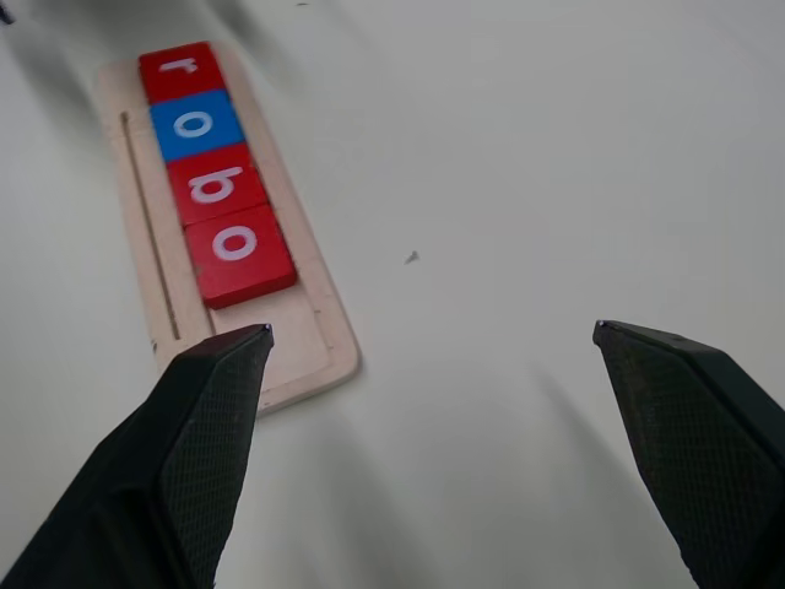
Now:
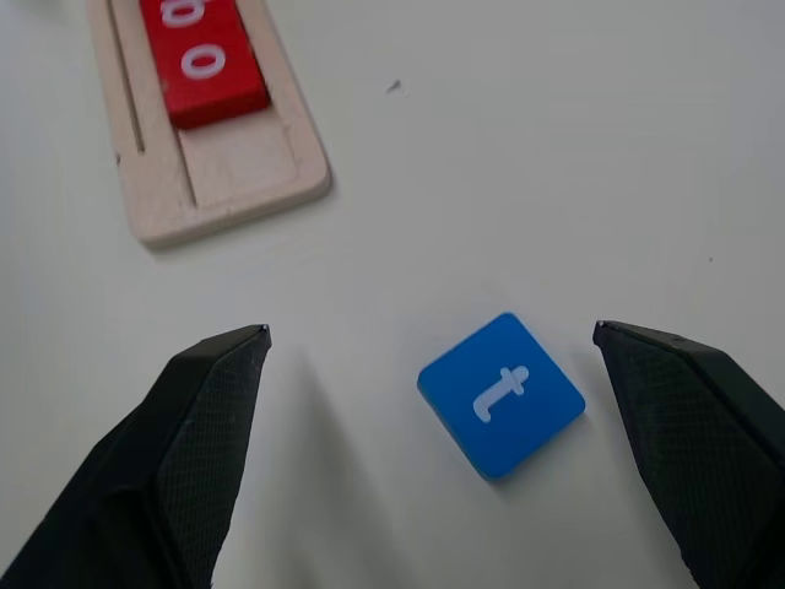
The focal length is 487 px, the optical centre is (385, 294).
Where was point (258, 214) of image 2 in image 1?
[293, 400]
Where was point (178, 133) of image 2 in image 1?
[210, 312]
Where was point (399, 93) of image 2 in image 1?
[418, 263]
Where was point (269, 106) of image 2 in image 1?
[297, 283]
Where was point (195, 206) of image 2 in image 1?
hidden
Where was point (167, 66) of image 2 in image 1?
[199, 248]
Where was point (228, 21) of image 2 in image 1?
[256, 199]
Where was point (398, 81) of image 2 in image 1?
[415, 254]
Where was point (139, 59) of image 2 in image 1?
[168, 234]
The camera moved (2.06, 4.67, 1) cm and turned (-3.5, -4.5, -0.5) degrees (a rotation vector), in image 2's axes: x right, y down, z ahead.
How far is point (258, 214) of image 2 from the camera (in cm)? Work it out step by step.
Match in image 1: (293, 400)
Lens distortion: small
Corrected for the turn = (293, 400) rotated by (3.5, 4.5, 0.5) degrees = (332, 368)
Parallax in y = 368 − 214 = 154 px
Pixels from centre = 368 − 294 = 74 px
Depth = (focal length × move down − pixels from centre × move ahead) ÷ parallax = (487 × 4.67 − 74 × 1) ÷ 154 = (2274.29 − 74) ÷ 154 = 2200.29 ÷ 154 = 14.3 cm
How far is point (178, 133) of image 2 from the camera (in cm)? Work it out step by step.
Match in image 1: (210, 312)
Lens distortion: small
Corrected for the turn = (210, 312) rotated by (3.5, 4.5, 0.5) degrees = (252, 281)
Parallax in y = 281 − 133 = 148 px
Pixels from centre = 281 − 294 = -13 px
Depth = (focal length × move down − pixels from centre × move ahead) ÷ parallax = (487 × 4.67 − (-13) × 1) ÷ 148 = (2274.29 − (-13)) ÷ 148 = 2287.29 ÷ 148 = 15.5 cm
